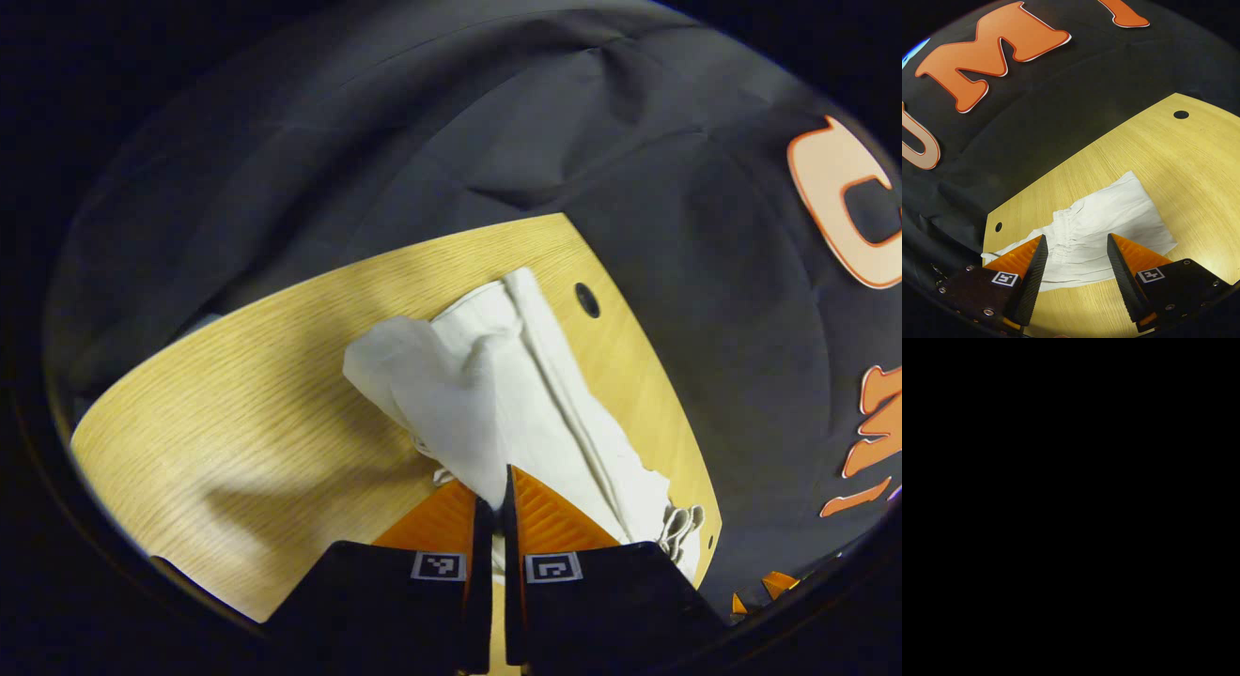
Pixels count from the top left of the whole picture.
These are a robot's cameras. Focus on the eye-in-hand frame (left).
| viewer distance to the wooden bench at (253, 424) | 4.6 inches |
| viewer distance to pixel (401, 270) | 8.1 inches |
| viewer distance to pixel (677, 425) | 16.1 inches |
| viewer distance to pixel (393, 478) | 5.5 inches |
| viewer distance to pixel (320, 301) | 6.4 inches |
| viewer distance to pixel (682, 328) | 15.7 inches |
